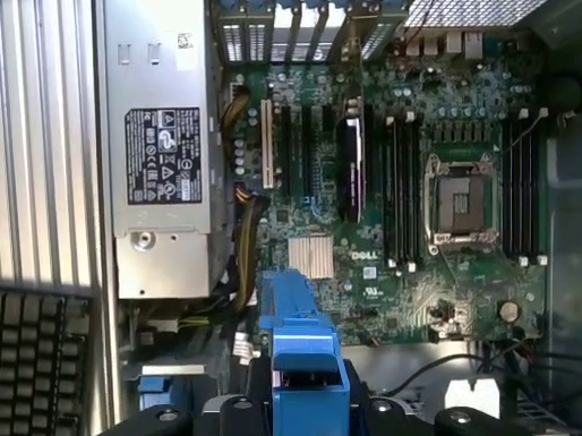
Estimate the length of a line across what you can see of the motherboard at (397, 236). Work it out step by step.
True size ≈ 29.0 cm
Endpoints: (387, 60), (403, 342)
Size in pixels = sqrt((403 - 387)^2 + (342 - 60)^2) = 282 px
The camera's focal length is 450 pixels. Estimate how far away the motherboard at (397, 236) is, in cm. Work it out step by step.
Distance from the camera = focal length * true size / size in pixels = 450 * 29.0 / 282 = 46.3 cm
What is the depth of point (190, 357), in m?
0.34
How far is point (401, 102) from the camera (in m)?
0.45
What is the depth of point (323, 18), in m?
0.35
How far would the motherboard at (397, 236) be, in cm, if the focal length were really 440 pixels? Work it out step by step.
Distance from the camera = focal length * true size / size in pixels = 440 * 29.0 / 282 = 45.2 cm
